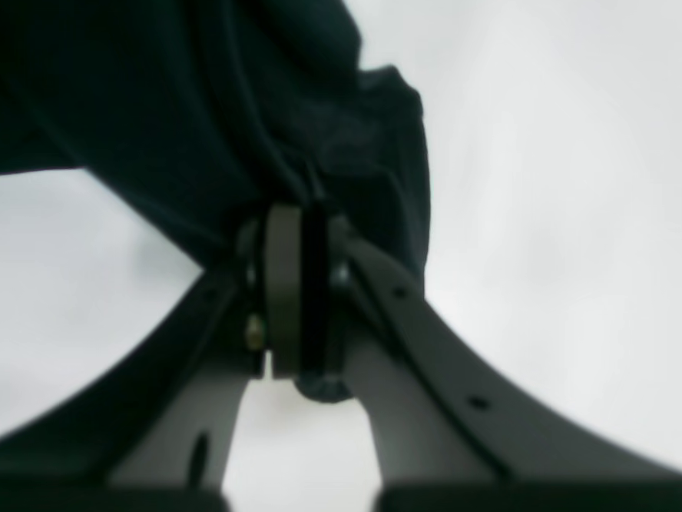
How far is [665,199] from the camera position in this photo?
0.856ft

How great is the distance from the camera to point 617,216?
0.26 m

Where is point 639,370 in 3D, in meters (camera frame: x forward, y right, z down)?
(0.259, 0.172, 0.067)

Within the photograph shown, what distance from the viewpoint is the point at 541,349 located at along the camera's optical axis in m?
0.25

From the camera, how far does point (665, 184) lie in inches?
10.27

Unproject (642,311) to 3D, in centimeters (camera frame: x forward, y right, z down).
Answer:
(25.8, 17.3, 3.2)

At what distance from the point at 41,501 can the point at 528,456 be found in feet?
0.17

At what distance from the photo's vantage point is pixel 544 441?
54mm

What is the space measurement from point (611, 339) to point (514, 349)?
0.06m

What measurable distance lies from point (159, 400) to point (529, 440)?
4.8 cm

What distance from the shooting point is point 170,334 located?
0.233ft

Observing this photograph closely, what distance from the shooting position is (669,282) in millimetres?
261

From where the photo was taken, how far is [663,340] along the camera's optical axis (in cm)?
26.1

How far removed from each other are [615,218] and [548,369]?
9.5cm

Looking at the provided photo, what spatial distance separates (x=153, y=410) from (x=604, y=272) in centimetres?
26.7

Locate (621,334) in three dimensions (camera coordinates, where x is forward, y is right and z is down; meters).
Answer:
(0.257, 0.161, 0.045)

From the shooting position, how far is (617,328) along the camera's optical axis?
25.7 cm
